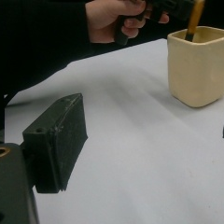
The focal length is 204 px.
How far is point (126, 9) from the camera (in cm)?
31.0
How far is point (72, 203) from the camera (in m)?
0.219
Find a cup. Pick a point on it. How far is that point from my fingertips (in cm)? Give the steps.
Where the fingertips would meet: pixel (156, 123), depth ≈ 11.2 cm
Cup: pixel (199, 70), depth ≈ 29.6 cm
Forward = object depth - fingertip depth = 29.6 - 11.2 = 18.4 cm
Right of the fingertips ≈ 7.7 cm
Down from the fingertips ≈ -6.7 cm
Straight-line distance = √(forward² + right² + down²) = √(18.4² + 7.7² + (-6.7)²) = 21.0 cm
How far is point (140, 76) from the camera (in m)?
0.471
